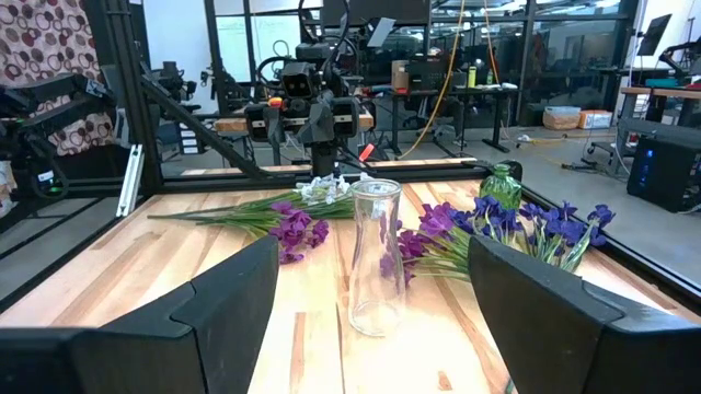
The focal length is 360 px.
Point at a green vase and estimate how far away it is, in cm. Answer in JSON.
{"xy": [500, 186], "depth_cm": 58.1}
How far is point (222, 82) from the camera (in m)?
2.131
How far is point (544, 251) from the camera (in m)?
0.446
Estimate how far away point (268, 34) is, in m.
2.904
